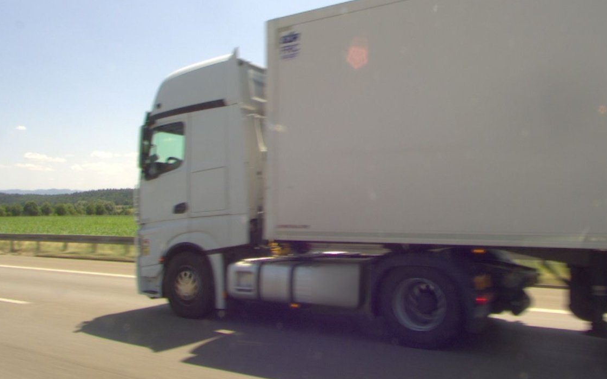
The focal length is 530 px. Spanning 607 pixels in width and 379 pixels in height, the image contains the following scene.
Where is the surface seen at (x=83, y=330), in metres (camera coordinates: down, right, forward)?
(1.81, -2.93, 7.13)

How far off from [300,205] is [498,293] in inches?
104

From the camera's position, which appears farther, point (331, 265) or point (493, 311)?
point (331, 265)

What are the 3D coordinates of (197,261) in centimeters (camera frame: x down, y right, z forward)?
(103, -158, 793)

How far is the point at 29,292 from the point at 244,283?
596 centimetres

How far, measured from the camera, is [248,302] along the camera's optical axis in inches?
289

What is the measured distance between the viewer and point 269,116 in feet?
23.9

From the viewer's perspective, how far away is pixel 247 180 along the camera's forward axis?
7.43 metres

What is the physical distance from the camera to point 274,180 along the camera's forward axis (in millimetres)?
7189

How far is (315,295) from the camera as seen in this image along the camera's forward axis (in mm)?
6684

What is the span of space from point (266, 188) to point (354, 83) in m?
1.81

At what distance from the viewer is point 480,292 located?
19.1 feet

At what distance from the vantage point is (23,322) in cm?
778

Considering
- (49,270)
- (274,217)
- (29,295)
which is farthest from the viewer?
(49,270)

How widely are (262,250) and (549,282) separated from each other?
12.0 feet

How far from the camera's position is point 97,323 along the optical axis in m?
7.68

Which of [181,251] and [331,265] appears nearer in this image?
[331,265]

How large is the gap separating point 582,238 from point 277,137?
391 centimetres

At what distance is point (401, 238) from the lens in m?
6.04

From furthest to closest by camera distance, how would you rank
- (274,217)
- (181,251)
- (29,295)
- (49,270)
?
(49,270) > (29,295) > (181,251) > (274,217)

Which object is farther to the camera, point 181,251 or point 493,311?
point 181,251

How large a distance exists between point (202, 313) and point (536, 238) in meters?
5.26

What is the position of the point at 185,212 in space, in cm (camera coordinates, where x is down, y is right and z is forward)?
(35, -180, 816)
